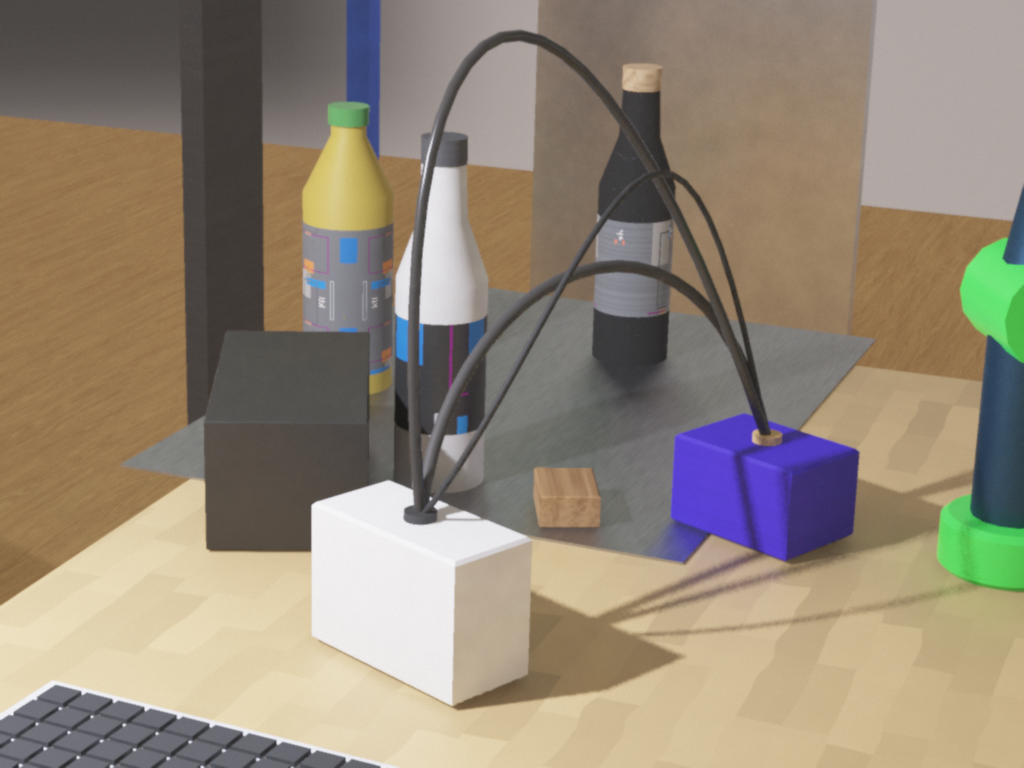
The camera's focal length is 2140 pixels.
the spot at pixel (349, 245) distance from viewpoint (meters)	1.56
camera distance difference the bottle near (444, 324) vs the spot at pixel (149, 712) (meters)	0.31
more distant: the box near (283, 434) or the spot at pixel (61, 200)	spot at pixel (61, 200)
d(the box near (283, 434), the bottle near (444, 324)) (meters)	0.15
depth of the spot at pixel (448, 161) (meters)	1.35
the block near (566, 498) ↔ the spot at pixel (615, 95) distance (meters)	2.37
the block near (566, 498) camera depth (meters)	1.35
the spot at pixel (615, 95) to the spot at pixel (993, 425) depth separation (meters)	2.38
